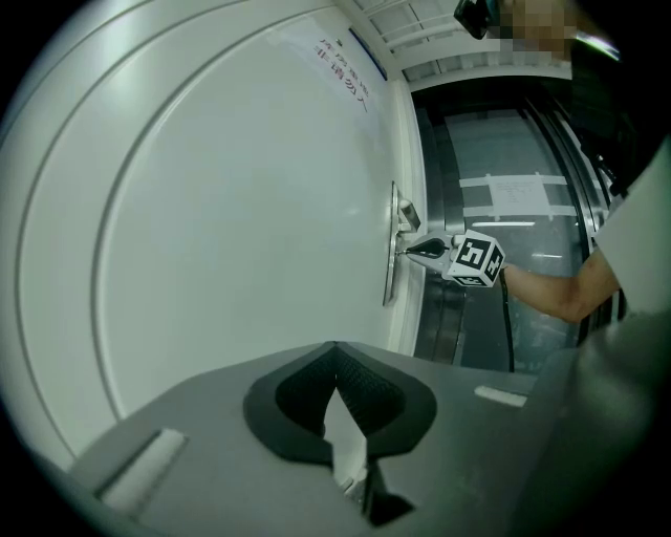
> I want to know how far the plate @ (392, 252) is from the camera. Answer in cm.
Estimated at 38.2 cm.
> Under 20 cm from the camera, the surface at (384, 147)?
no
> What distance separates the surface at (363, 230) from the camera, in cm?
About 28.1 cm from the camera.
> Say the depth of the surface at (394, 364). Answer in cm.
The depth is 7.4 cm.
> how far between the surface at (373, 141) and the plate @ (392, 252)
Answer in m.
approx 0.275 m
